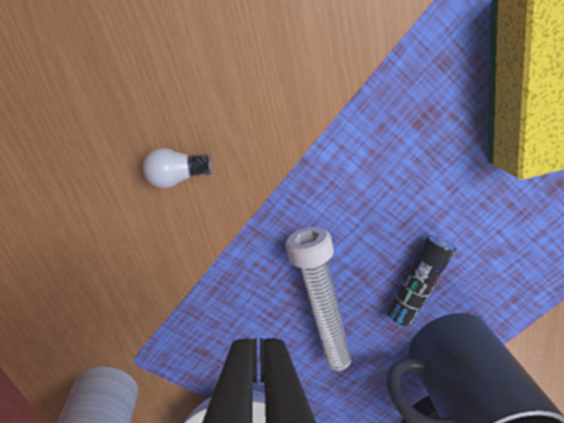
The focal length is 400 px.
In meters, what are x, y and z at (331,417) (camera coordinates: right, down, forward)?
(0.047, 0.197, 0.374)

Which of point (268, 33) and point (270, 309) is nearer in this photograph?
point (268, 33)

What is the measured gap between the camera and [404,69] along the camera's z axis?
245 mm

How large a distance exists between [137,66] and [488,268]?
289 millimetres

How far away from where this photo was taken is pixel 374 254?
30.0cm

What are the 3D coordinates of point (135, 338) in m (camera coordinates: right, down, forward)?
(-0.118, 0.103, 0.309)

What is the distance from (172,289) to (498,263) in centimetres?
25.1

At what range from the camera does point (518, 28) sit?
217mm

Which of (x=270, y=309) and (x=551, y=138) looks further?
(x=270, y=309)

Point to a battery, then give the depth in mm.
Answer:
(420,280), 291 mm

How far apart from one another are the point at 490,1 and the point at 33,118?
27.3 cm

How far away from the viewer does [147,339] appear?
311mm

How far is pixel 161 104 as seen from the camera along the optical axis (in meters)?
0.237

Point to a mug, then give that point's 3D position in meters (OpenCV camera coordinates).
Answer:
(481,400), at (0.131, 0.124, 0.265)

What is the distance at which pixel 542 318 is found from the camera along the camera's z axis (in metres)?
0.346

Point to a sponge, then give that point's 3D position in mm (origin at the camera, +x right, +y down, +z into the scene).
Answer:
(553, 75), at (142, -71, 222)

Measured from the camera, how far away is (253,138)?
0.252 m

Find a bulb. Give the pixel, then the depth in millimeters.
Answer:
[175,167], 232 millimeters

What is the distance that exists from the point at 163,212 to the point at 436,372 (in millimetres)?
234

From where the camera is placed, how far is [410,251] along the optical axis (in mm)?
302
